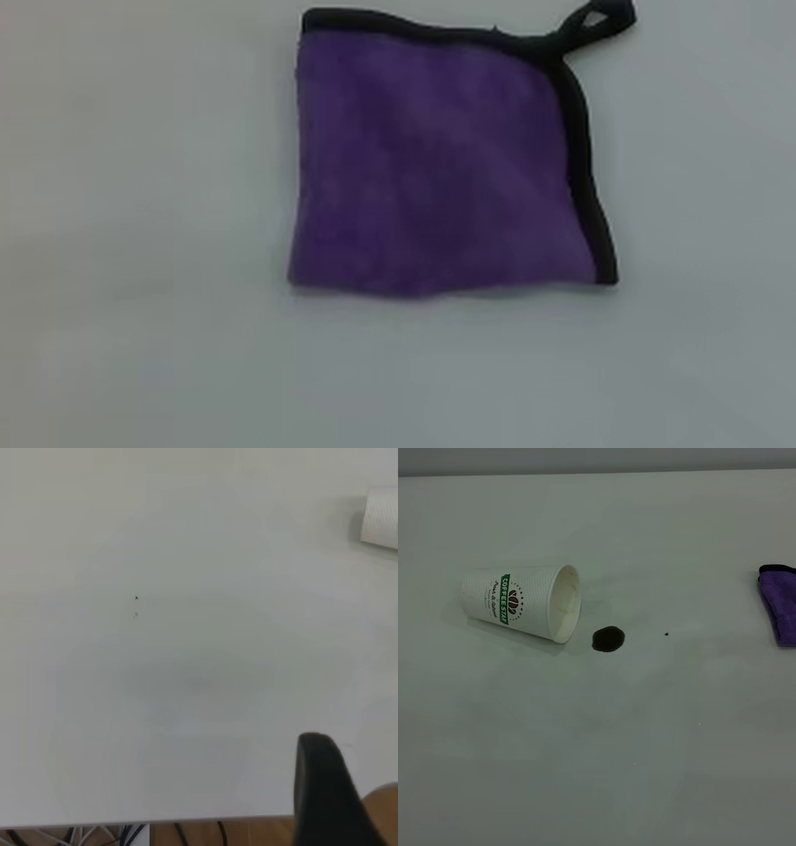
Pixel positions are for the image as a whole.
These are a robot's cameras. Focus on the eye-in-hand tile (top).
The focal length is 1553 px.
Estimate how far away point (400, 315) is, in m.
0.55
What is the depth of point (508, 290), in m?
0.55
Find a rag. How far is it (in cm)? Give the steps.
Position in the image: (446, 152)
Edge pixels: (301, 147), (590, 147)
Span in pixels = 590 − 301 = 289 px
Real span ≈ 10.7 cm
Depth = focal length × real span / span in pixels = 1553 × 10.7 / 289 = 57.5 cm
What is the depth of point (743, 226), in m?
0.57
